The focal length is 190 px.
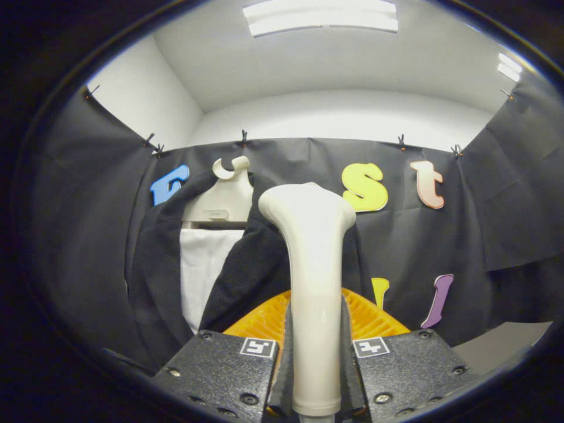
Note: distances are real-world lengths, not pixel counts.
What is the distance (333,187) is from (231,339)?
729mm

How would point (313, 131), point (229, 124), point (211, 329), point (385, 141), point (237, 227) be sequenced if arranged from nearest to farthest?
1. point (211, 329)
2. point (237, 227)
3. point (385, 141)
4. point (313, 131)
5. point (229, 124)

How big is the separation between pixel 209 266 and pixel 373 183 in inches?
28.15

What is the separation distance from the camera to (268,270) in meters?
0.217

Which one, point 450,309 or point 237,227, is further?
point 450,309

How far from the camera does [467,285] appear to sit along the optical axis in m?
0.500

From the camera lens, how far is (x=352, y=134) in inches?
38.64

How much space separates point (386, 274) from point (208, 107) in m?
2.178

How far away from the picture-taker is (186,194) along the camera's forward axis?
317mm

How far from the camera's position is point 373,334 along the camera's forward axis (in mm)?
69

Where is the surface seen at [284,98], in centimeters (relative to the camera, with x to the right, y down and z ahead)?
(-3.7, -109.9, 137.5)

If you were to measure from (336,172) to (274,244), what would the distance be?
63.4cm

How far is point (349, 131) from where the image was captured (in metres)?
1.004

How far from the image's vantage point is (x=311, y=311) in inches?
3.85

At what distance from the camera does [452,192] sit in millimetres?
660

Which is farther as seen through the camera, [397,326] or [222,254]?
[222,254]

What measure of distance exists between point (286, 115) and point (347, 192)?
91.8cm

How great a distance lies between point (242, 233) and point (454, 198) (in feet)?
3.152

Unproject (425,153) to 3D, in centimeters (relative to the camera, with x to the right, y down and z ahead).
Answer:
(73.8, -37.5, 76.7)

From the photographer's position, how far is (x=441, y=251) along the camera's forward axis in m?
0.581

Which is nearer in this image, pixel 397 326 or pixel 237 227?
pixel 397 326

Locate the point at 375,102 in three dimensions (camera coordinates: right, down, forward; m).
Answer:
(0.626, -0.939, 1.076)

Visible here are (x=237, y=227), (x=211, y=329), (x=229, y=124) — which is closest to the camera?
(x=211, y=329)
